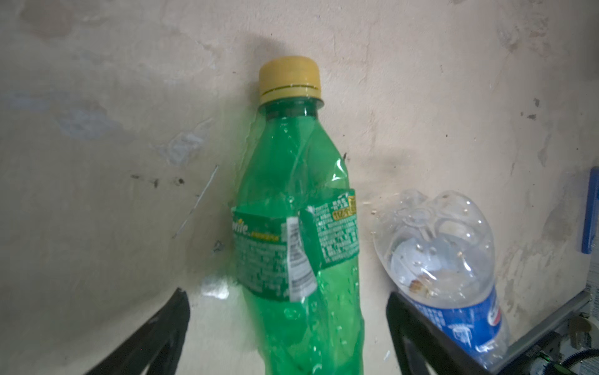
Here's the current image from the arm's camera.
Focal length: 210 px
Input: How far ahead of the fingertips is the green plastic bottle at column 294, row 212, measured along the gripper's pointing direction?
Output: Counting only the direction the gripper points, the green plastic bottle at column 294, row 212 is ahead of the jaw tips by 0.2 inches.
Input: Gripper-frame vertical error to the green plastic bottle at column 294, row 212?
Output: The TCP, moving up or down in the gripper frame to center on the green plastic bottle at column 294, row 212, needs to go 1.6 inches up.
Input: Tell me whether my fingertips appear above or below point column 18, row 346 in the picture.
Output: In the picture, the fingertips are above point column 18, row 346.
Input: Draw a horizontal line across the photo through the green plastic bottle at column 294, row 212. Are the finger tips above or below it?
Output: The finger tips appear below the green plastic bottle at column 294, row 212 in the photo.
